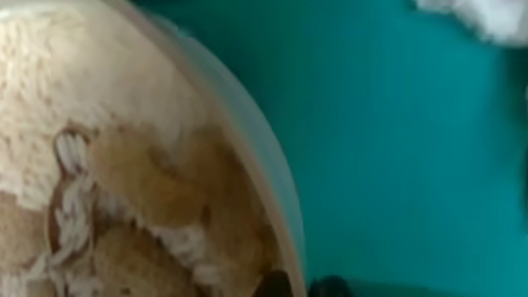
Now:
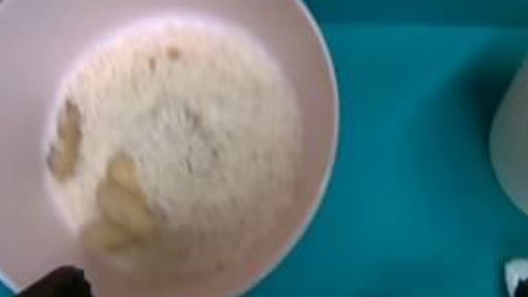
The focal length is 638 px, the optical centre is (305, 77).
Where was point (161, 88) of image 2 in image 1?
out of view
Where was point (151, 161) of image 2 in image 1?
out of view
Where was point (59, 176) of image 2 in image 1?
out of view
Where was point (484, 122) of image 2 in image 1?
out of view
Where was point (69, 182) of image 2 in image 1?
out of view
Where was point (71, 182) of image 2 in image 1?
out of view
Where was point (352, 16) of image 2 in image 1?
out of view
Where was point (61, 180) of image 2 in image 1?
out of view
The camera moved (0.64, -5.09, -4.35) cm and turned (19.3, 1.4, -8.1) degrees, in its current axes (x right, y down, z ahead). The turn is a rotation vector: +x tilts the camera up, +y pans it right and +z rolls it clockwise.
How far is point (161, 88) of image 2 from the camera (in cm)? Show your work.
Same point in image 1: out of view, so can't triangulate
Depth by eye ≈ 22.2 cm
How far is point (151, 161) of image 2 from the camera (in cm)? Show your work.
Same point in image 1: out of view, so can't triangulate
Depth by eye ≈ 21.6 cm
